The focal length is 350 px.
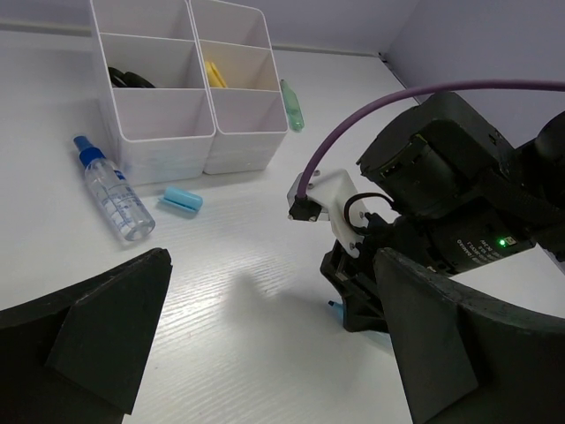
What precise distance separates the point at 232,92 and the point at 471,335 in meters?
0.361

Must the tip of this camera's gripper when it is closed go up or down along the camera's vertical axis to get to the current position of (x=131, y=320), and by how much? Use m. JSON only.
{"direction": "down", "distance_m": 0.018}

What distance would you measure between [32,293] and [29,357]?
262 millimetres

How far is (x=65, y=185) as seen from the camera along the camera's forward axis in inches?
13.40

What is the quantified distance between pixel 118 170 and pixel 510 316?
0.351 meters

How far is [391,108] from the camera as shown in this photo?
68.7cm

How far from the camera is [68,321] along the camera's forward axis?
82 mm

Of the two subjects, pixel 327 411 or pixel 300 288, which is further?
pixel 300 288

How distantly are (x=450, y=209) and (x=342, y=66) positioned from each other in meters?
0.571

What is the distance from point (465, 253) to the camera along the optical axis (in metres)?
0.234

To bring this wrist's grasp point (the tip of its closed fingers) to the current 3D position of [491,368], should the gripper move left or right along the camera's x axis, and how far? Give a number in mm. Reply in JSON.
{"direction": "right", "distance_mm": 46}

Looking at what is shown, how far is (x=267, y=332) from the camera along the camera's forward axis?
0.335m

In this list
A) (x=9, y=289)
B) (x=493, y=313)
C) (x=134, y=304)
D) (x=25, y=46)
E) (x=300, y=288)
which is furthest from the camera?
(x=25, y=46)

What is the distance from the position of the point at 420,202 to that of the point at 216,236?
22.4 centimetres

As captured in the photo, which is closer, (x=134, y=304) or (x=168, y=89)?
(x=134, y=304)

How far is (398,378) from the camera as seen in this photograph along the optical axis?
0.359 meters

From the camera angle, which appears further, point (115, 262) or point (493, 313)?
point (115, 262)

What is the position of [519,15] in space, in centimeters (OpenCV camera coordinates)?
(42.2, -36.2, 61.6)

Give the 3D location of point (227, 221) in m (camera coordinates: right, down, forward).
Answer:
(-0.065, 0.005, 0.389)

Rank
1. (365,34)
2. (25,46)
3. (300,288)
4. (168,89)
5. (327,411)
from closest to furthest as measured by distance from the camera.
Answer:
(327,411) → (168,89) → (300,288) → (25,46) → (365,34)

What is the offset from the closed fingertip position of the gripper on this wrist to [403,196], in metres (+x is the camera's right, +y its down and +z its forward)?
(0.082, -0.029, 0.072)

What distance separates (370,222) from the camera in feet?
0.964

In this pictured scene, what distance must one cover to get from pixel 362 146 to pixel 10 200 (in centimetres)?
47.1

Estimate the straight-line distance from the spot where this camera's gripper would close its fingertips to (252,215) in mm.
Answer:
260

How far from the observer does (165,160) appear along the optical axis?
1.164ft

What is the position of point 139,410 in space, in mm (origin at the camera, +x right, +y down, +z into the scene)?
(-111, 148, 262)

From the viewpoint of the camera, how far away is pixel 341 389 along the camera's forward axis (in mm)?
330
